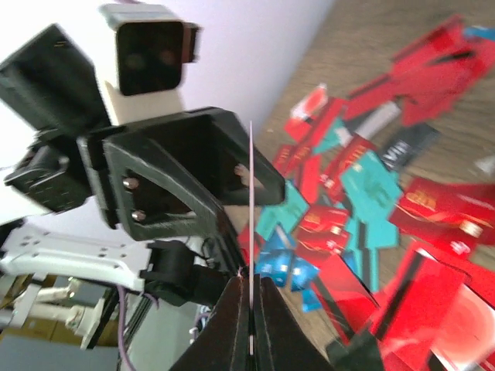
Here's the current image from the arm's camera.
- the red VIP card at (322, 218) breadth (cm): 3.6
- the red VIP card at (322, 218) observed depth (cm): 40.1
